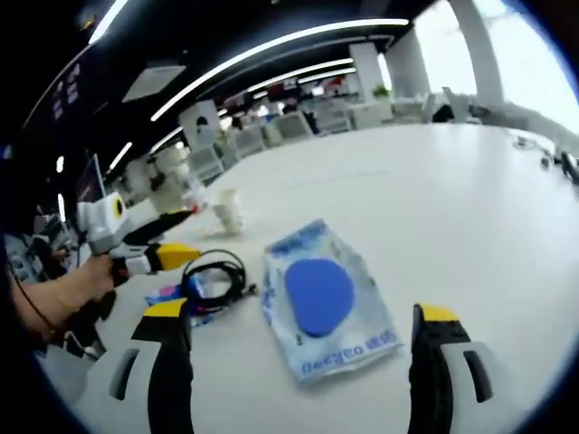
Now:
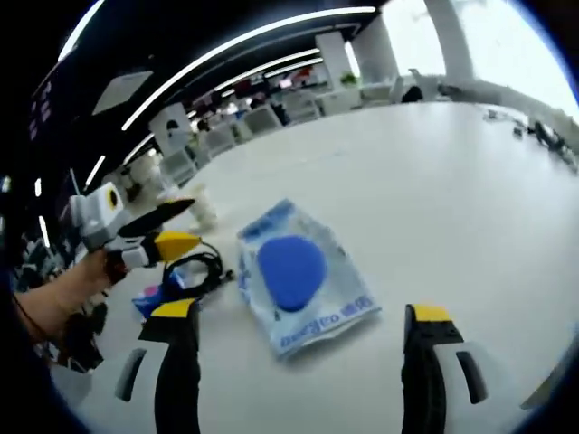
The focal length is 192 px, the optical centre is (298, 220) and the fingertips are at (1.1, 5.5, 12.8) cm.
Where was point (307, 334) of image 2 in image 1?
[330, 363]
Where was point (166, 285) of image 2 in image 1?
[183, 289]
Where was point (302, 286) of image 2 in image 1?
[328, 313]
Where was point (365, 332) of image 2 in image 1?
[387, 366]
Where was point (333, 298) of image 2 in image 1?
[358, 329]
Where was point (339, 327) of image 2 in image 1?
[362, 360]
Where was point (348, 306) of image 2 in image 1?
[373, 340]
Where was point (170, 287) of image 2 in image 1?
[188, 292]
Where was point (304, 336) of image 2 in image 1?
[326, 365]
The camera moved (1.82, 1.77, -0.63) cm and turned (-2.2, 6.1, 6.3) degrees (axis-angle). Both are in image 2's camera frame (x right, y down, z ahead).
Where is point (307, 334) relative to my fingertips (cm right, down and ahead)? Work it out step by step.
Same point in image 1: (330, 363)
Lens distortion: too large to triangulate
Depth by eye ≈ 13.9 cm
Right of the camera ≈ 0.7 cm
Down from the camera ≈ 9.5 cm
From the fingertips = (right, down, depth) − fingertips = (0.7, 9.5, 13.9) − (1.1, 5.5, 12.8) = (-0.4, 4.0, 1.1) cm
Between the fingers? no
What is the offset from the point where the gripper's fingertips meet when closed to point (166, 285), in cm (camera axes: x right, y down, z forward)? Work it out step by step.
Same point in image 1: (183, 289)
Lens distortion: too large to triangulate
Depth by eye ≈ 22.2 cm
Right of the camera ≈ -19.6 cm
Down from the camera ≈ 9.6 cm
From the fingertips = (right, down, depth) − fingertips = (-19.6, 9.6, 22.2) − (1.1, 5.5, 12.8) = (-20.7, 4.1, 9.4) cm
Between the fingers? no
